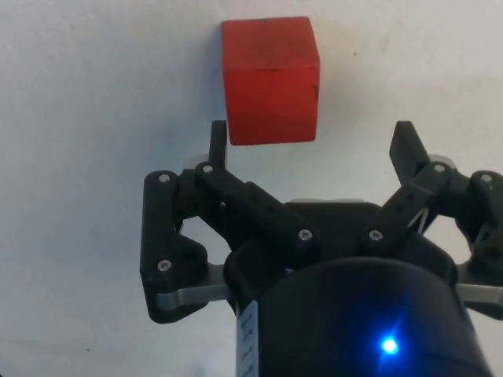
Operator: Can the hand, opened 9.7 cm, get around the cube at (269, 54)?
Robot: yes
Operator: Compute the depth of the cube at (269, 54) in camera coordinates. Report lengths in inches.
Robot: 9.5 in
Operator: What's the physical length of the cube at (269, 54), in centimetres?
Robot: 6.7 cm
